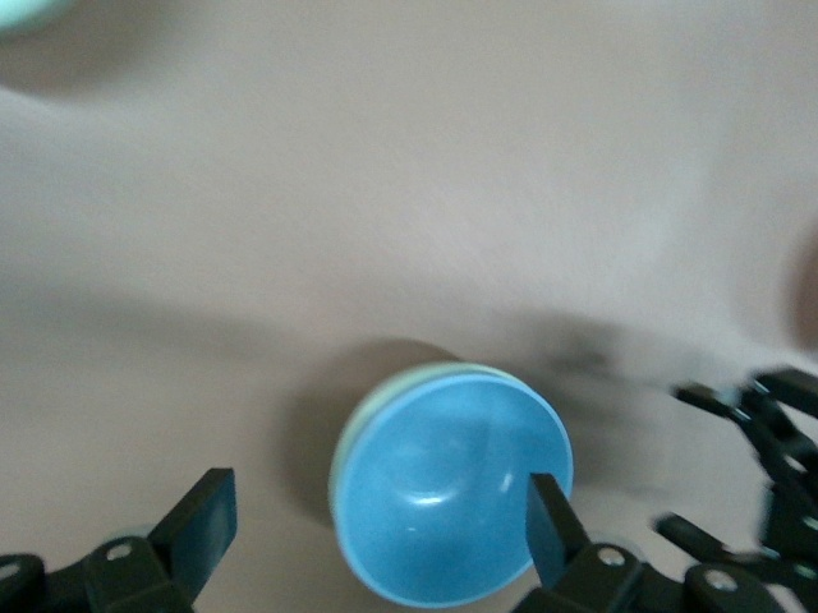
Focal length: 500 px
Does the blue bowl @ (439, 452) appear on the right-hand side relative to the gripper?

Yes

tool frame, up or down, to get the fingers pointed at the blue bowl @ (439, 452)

Down

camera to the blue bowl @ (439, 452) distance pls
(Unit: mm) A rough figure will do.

309 millimeters

